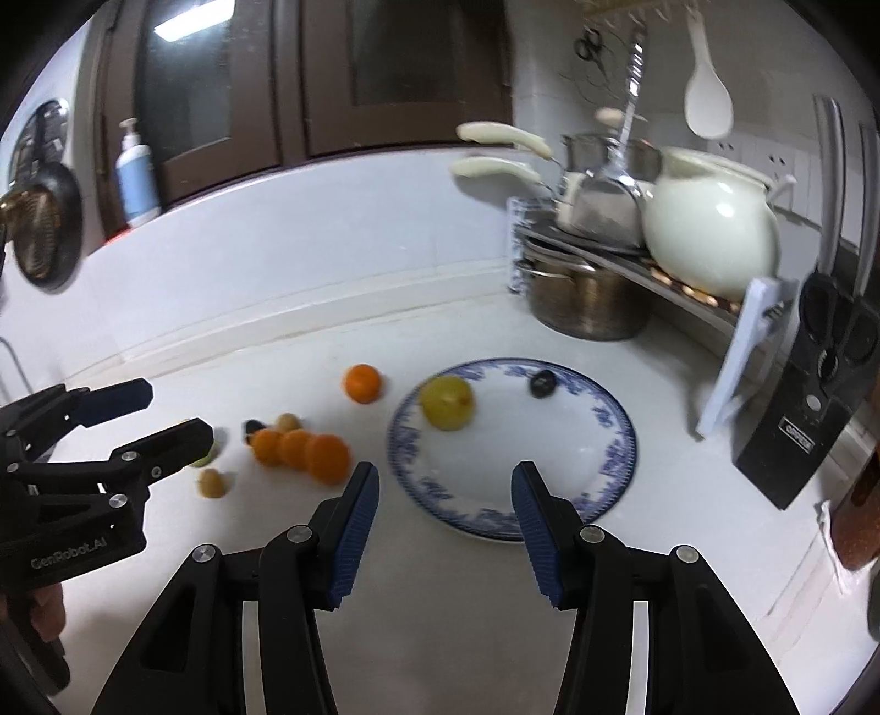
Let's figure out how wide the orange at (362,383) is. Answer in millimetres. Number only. 40
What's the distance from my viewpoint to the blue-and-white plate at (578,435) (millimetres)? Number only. 285
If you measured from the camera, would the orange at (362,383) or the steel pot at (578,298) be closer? orange
